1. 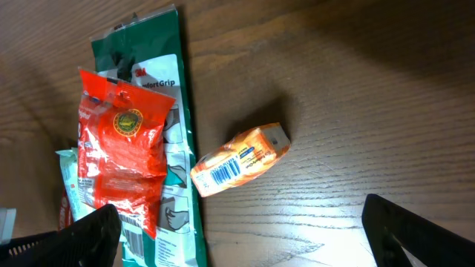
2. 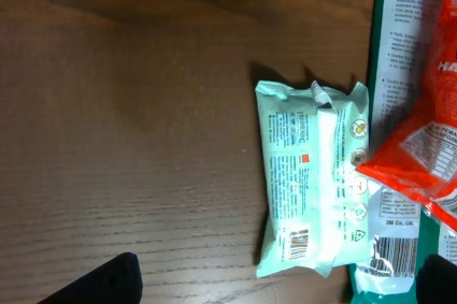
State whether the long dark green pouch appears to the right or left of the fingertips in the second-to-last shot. left
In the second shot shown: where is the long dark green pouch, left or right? right
